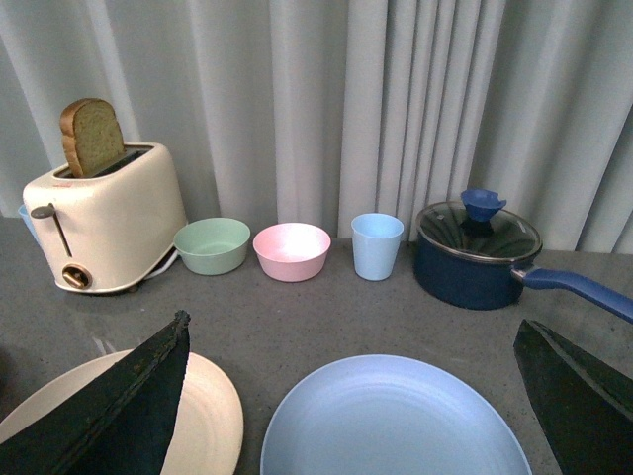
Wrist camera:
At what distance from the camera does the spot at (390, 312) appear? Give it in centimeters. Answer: 52.4
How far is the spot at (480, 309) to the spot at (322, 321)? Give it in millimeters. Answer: 213
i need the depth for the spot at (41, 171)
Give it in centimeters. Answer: 72.0
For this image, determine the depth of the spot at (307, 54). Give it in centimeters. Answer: 54.2
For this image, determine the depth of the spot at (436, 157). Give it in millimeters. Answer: 597
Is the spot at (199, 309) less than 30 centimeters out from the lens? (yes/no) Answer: no
